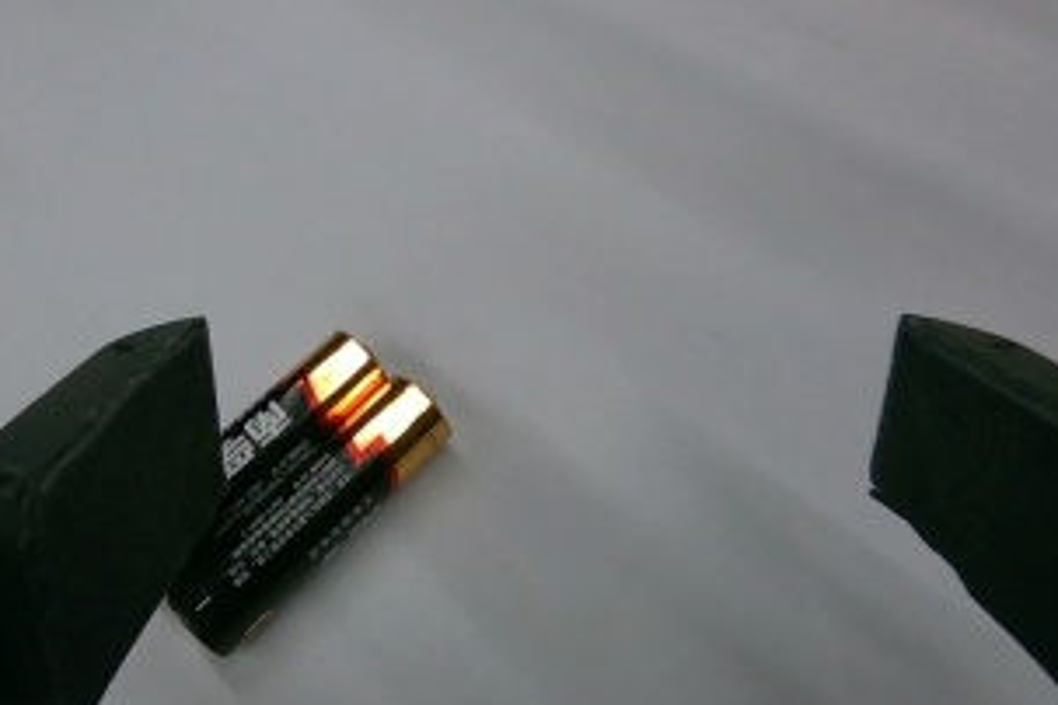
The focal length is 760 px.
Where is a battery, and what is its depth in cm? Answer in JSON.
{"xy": [281, 535], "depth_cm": 11.8}
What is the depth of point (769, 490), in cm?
12.2
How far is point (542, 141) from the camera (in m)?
0.168
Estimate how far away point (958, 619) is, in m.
0.108
